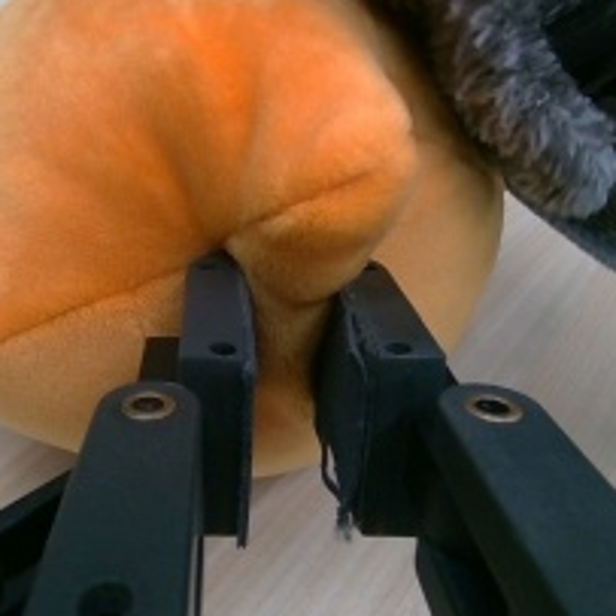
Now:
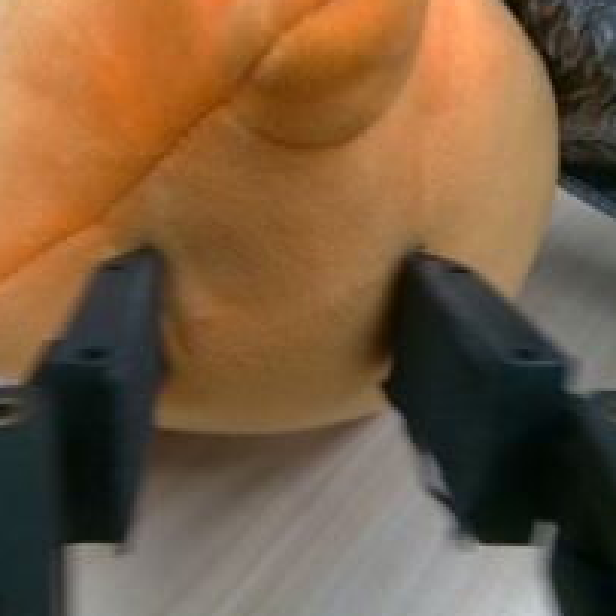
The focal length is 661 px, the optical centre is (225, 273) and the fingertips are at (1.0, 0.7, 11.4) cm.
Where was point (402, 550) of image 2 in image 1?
[327, 560]
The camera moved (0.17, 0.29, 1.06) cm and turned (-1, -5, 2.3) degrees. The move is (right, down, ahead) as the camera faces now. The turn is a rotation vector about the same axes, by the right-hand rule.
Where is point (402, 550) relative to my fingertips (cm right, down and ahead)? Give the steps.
In image 1: (327, 560)
Lens distortion: small
Without the rotation = (327, 560) rotated by (1, 5, -2.3) degrees = (397, 546)
Parallax in x = 397 - 402 = -5 px, too small to triangulate
Estimated depth ≈ 15.1 cm
Right of the camera = (x - centre x) · depth / focal length = (402 - 225) · 15.1 / 661 = 4.0 cm
Down from the camera = (y - centre y) · depth / focal length = (550 - 273) · 15.1 / 661 = 6.3 cm
Offset = (right, down, depth) - fingertips = (4.0, 6.3, 15.1) - (1.0, 0.7, 11.4) = (3.0, 5.6, 3.7) cm
If I closed now, would that point be between the fingertips? no
